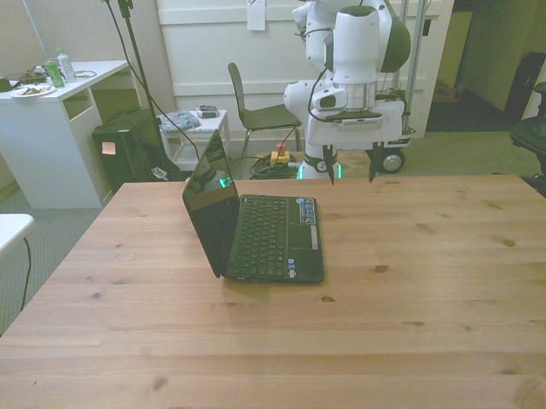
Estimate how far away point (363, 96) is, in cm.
63.7
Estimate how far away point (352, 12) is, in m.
0.587
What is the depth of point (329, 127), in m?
0.692
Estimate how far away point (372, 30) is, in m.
0.590
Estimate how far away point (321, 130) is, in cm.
69.6
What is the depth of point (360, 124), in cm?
68.8
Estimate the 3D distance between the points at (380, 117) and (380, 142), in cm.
5.6
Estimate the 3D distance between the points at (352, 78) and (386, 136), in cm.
14.7
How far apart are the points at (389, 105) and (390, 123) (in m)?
0.038
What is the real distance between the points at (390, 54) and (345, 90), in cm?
13.8
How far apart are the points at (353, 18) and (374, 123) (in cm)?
20.2
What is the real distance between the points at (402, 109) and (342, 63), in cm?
16.4
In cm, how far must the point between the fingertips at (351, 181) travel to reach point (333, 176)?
4.7
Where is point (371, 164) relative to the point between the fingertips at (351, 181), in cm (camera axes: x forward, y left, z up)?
-3.1, -3.6, 3.5
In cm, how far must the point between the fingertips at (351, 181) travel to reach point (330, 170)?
6.1
